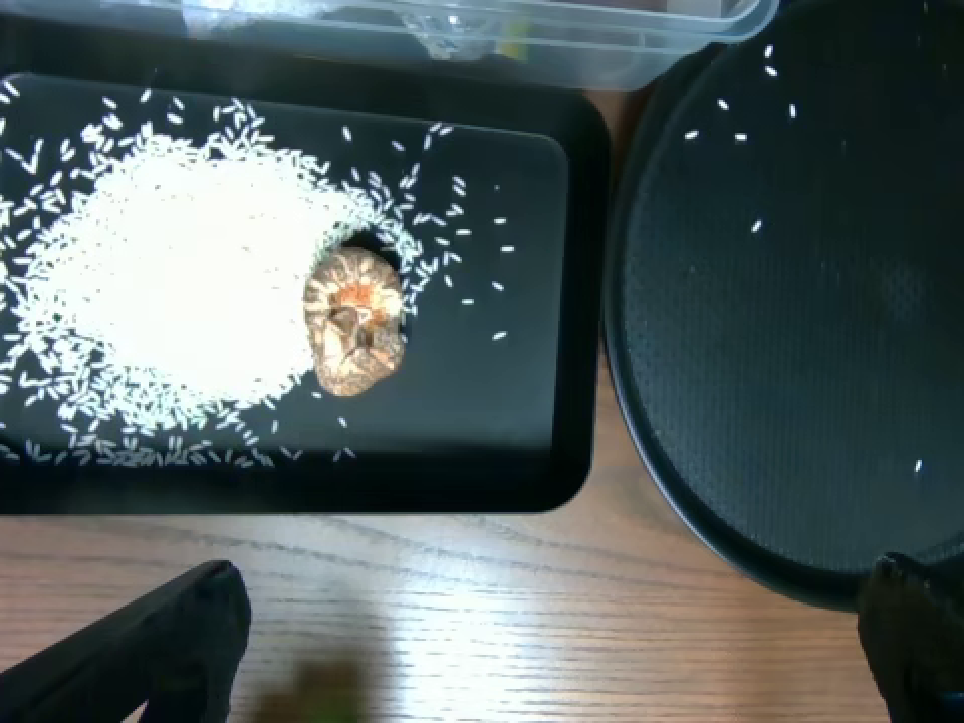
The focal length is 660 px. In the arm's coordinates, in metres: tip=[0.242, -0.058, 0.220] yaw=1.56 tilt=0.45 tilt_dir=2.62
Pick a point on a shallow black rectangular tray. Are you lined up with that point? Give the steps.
Shallow black rectangular tray: at (466, 432)
Where the gripper would land: (445, 398)
Offset right in the image ≈ 0.011 m
Offset up in the image ≈ -0.018 m
Image right, in the arm's axes = (cos(yaw), sin(yaw)) = (cos(1.56), sin(1.56)) = (0.011, 1.000)
Image up, in the arm's axes = (-sin(yaw), cos(yaw)) = (-1.000, 0.011)
Move = offset right · image right + offset up · image up = 0.011 · (0.011, 1.000) + (-0.018) · (-1.000, 0.011) = (0.018, 0.011) m
Target = tip + move = (0.242, -0.058) + (0.018, 0.011) = (0.260, -0.047) m
Length of the move = √(0.018² + 0.011²) = 0.021 m
Lined up (within 0.02 m)? 0.021 ≥ 0.02, so no
